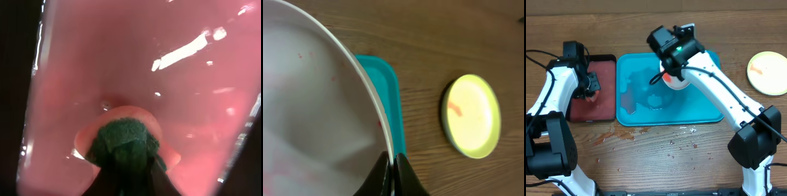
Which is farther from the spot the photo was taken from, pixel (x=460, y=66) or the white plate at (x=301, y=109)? pixel (x=460, y=66)
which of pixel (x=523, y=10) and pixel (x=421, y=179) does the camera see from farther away pixel (x=523, y=10)
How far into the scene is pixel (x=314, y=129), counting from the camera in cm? 13.1
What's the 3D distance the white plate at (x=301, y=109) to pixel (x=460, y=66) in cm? 37.9
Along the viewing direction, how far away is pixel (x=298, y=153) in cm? 13.9
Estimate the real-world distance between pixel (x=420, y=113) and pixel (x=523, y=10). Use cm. 57.8
